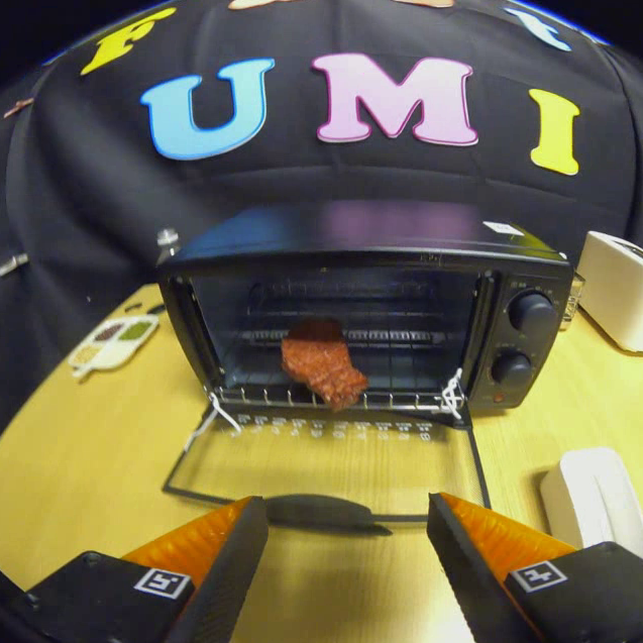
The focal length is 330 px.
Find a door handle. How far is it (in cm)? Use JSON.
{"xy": [327, 512], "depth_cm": 24.2}
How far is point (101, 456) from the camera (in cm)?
29.7
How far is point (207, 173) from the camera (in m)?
0.57
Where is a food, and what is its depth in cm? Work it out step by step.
Location: (322, 370)
Edge pixels: (295, 380), (348, 352)
Apparent size = sqrt((348 - 295)**2 + (380 - 352)**2) = 60 px
Physical size ~ 5.2 cm
Distance = focal length * physical size / apparent size = 330 * 5.2 / 60 = 28.6 cm
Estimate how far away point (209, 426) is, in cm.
32.8
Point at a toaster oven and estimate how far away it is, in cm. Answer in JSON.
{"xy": [362, 315], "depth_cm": 39.6}
